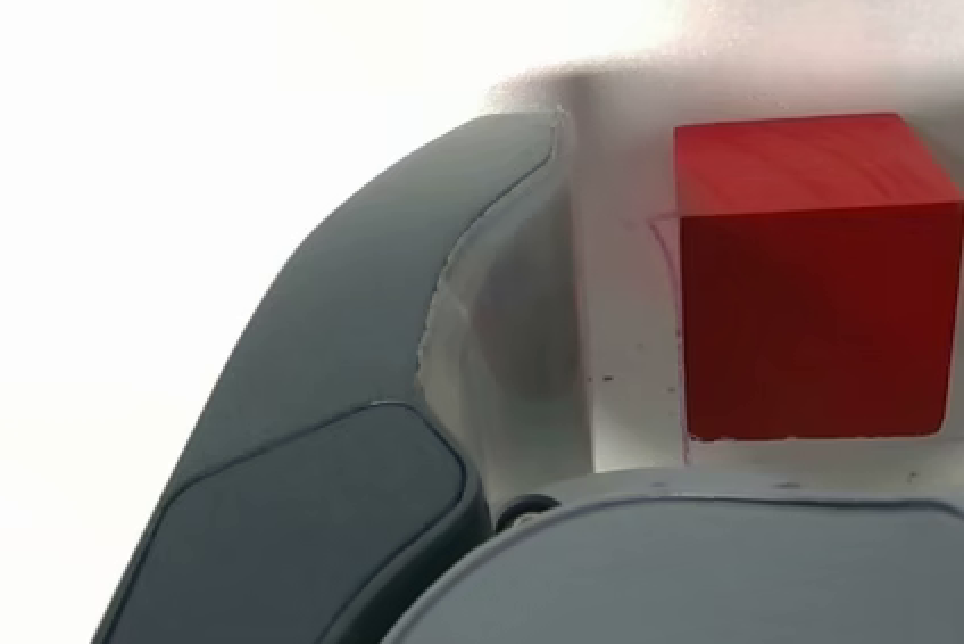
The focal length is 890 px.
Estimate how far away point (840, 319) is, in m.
0.131
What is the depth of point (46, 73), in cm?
16.7
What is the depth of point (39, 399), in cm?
20.0
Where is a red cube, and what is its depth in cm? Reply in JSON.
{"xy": [819, 274], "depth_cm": 12.8}
